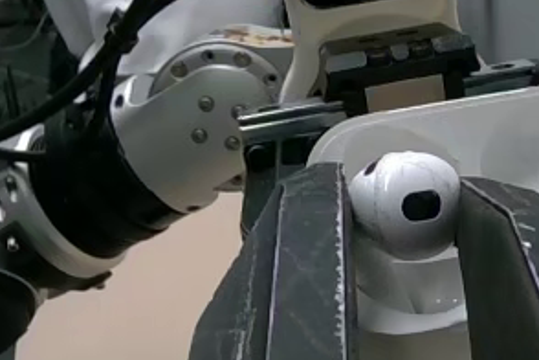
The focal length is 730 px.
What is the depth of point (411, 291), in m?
0.112
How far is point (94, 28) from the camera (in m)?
1.253
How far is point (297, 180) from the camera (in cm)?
9.1
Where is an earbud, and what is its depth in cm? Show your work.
Location: (406, 197)
Endpoints: (405, 153), (405, 258)
Size in the image = 258 − 153 = 105 px
Actual size ≈ 1.4 cm
Depth = focal length × actual size ÷ size in the image = 730 × 1.4 ÷ 105 = 9.7 cm
